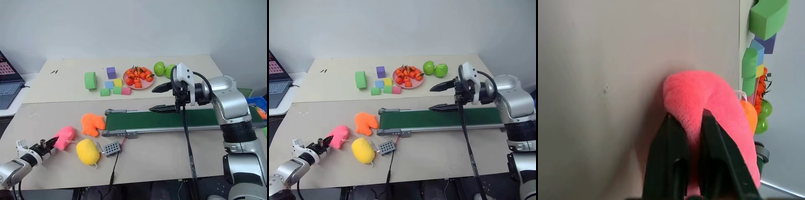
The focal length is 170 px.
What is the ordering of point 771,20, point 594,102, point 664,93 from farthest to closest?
1. point 771,20
2. point 664,93
3. point 594,102

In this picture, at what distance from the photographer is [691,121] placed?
7.0cm

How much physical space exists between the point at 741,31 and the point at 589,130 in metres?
0.282

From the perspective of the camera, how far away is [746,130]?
119 mm

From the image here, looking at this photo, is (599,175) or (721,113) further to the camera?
(721,113)

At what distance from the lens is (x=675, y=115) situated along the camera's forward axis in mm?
75

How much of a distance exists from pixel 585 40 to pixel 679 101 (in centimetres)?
4.5

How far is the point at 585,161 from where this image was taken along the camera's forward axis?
6.5 cm

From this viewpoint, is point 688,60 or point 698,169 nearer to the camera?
point 698,169

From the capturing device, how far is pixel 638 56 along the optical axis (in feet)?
0.265

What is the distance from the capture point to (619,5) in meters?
0.069

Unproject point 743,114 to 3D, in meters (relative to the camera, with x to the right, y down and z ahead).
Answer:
(0.054, 0.011, 0.121)

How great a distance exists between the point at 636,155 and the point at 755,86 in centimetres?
40.2

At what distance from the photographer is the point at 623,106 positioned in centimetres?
7.6

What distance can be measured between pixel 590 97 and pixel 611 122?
0.050 ft

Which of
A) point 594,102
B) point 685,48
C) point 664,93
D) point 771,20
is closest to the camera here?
point 594,102

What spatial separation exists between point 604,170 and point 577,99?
0.110ft

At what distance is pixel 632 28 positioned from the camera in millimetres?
77

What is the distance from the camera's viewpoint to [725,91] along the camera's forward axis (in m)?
0.113

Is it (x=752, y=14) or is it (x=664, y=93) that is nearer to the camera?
(x=664, y=93)

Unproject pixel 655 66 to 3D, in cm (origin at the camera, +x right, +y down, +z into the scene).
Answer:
(-0.9, -1.9, 9.2)

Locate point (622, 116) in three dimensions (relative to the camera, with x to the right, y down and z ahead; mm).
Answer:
(-22, 7, 77)

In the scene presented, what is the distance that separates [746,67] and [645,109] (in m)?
0.308
